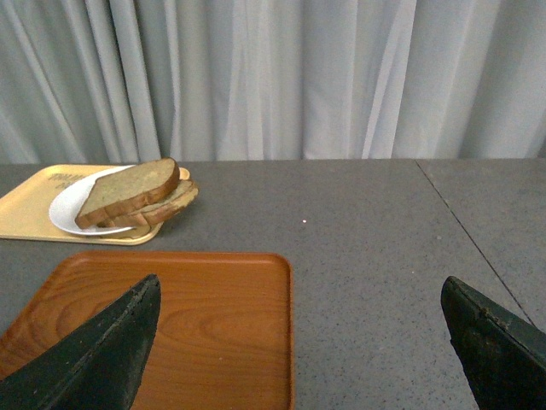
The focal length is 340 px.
Query: distance from camera to the brown tray @ 223,354?
Result: 342mm
Query: Give me the side offset to the brown tray @ 223,354, measured from the fingertips.
Result: Left: 59mm
Query: What is the up/down distance the TCP must travel in the tool frame to align with the brown tray @ 223,354?
Result: Down: 228mm
